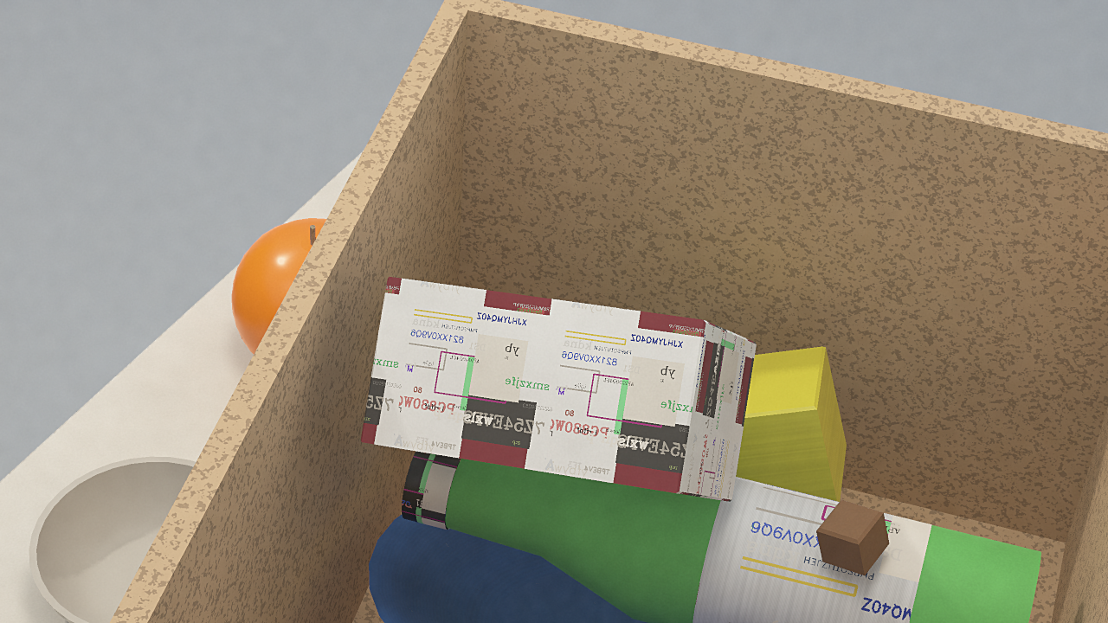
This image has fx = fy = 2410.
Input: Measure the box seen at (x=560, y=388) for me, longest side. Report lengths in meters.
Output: 0.133m.
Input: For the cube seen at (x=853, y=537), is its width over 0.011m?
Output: Yes.
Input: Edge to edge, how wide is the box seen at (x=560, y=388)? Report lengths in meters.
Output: 0.058m.
